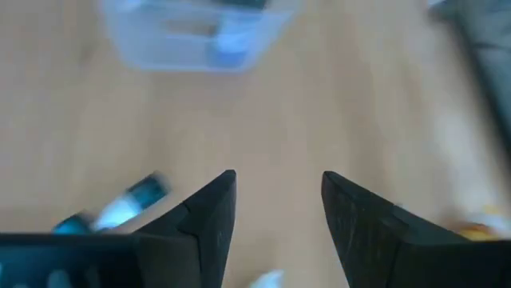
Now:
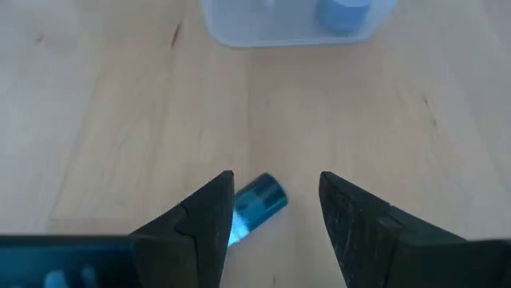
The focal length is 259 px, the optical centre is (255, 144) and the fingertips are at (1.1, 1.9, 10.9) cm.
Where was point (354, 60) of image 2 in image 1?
[232, 88]
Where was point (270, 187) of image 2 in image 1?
[153, 184]
